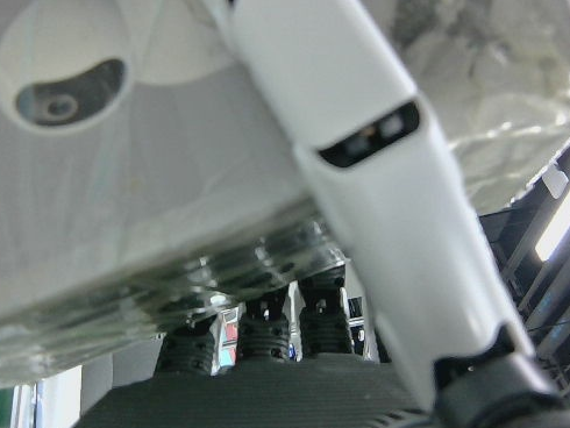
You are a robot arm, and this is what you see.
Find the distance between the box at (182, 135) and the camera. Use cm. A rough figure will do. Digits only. 11
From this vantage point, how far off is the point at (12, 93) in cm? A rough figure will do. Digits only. 12
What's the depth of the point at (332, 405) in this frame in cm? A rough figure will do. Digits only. 11
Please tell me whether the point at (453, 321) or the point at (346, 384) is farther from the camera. point at (346, 384)
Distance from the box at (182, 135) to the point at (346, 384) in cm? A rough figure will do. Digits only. 7
